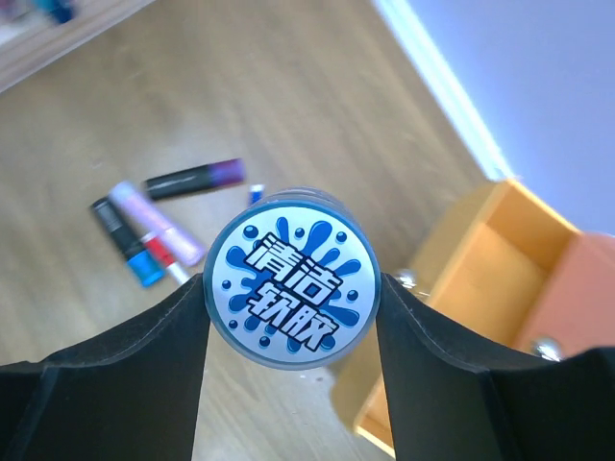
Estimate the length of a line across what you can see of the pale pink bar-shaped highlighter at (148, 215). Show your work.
Real size ≈ 12.0 cm
Opposite edges: (114, 186), (199, 260)
Size in the image = √((199 - 114)² + (260 - 186)²) = 113 px
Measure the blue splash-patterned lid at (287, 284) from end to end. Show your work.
Real size ≈ 6.1 cm
Opposite edges: (204, 284), (380, 284)
Size in the image = 380 - 204 = 176 px
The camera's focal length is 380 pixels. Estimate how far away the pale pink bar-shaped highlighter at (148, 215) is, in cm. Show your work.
Depth = focal length · real size / size in the image = 380 · 12.0 / 113 = 40.4 cm
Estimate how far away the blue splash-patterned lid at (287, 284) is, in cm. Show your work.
Depth = focal length · real size / size in the image = 380 · 6.1 / 176 = 13.2 cm
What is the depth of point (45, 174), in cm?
40.3
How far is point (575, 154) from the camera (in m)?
0.399
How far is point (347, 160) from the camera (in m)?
0.456
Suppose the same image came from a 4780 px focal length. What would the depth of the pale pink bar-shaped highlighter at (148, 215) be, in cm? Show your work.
Depth = focal length · real size / size in the image = 4780 · 12.0 / 113 = 507.6 cm
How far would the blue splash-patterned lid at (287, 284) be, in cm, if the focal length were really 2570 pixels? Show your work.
Depth = focal length · real size / size in the image = 2570 · 6.1 / 176 = 89.1 cm
